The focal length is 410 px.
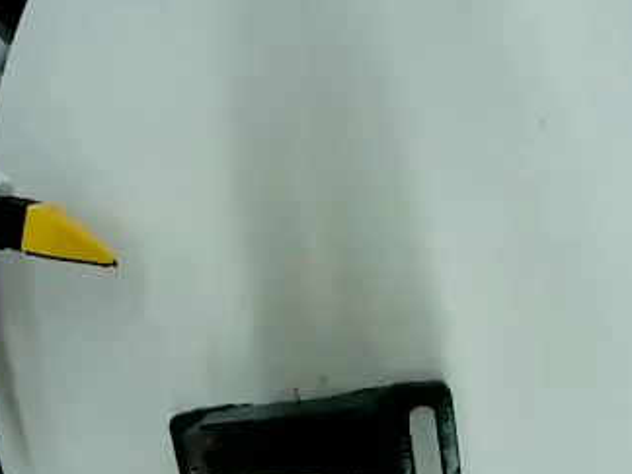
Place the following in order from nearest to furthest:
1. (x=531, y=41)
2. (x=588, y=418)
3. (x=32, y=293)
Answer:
(x=588, y=418) < (x=531, y=41) < (x=32, y=293)

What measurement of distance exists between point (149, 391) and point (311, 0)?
0.243 m

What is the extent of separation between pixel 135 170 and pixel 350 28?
146 millimetres

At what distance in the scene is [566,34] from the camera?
193 millimetres

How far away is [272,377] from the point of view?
184mm

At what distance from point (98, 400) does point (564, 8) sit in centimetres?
36.5

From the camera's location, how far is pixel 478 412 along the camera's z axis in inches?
6.37

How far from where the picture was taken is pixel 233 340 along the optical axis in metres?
0.191

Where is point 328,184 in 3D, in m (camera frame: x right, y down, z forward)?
(0.006, -0.025, 0.198)

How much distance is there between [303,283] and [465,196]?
0.086 m

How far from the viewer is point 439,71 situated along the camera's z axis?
0.657ft

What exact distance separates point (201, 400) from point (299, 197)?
11.1 centimetres

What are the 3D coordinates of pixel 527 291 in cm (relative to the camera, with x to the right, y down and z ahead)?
(9.6, 2.2, 16.9)

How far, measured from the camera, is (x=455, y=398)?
0.165m

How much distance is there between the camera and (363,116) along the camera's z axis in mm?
202

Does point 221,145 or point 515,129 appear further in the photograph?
point 221,145

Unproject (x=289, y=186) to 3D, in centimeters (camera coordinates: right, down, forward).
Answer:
(-1.3, -2.5, 20.2)

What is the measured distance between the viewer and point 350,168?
19.8 centimetres

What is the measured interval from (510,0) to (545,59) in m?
0.048

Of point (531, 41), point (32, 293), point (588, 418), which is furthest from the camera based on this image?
point (32, 293)

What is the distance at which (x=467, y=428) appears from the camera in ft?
0.529

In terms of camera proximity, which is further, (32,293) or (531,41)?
(32,293)

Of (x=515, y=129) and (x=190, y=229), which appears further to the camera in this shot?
(x=190, y=229)
